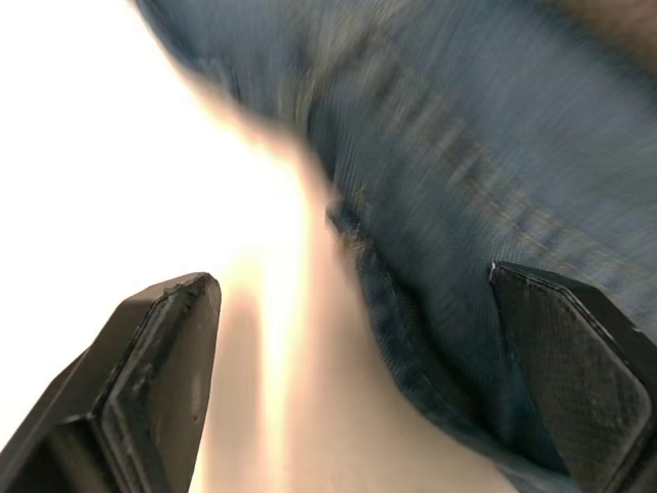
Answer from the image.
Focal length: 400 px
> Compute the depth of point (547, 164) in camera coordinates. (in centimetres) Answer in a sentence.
Point (547, 164) lies at roughly 11.7 centimeters from the camera.
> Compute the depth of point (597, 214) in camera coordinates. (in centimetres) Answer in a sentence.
Point (597, 214) lies at roughly 11.3 centimeters from the camera.
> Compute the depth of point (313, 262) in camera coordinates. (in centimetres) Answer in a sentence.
Point (313, 262) lies at roughly 12.6 centimeters from the camera.
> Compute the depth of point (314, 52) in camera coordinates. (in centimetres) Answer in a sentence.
Point (314, 52) lies at roughly 12.1 centimeters from the camera.
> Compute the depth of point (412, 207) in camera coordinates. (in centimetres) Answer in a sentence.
Point (412, 207) lies at roughly 11.2 centimeters from the camera.
